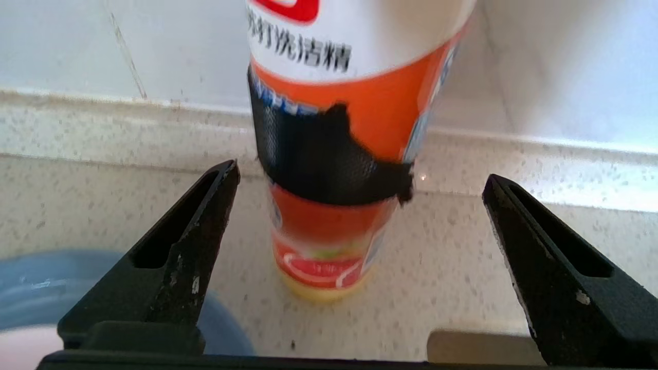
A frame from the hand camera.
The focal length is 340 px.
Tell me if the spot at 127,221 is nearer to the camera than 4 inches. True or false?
false
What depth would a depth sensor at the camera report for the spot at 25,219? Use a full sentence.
The distance from the camera to the spot at 25,219 is 7.5 inches.
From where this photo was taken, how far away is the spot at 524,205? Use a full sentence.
Along the camera's viewing axis, the spot at 524,205 is 3.9 inches out.
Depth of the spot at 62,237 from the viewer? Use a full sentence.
The spot at 62,237 lies at roughly 7.4 inches from the camera.
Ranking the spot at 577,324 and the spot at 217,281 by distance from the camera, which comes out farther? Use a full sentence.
Comparing the spot at 217,281 and the spot at 577,324, the more distant object is the spot at 217,281.
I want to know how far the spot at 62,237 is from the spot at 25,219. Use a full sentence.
Measured in 3D, the distance from the spot at 62,237 to the spot at 25,219 is 1.0 inches.
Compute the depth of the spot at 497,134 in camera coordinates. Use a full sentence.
The distance from the camera to the spot at 497,134 is 8.2 inches.
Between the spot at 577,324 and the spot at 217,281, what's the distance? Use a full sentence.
The Euclidean distance from the spot at 577,324 to the spot at 217,281 measures 6.1 inches.
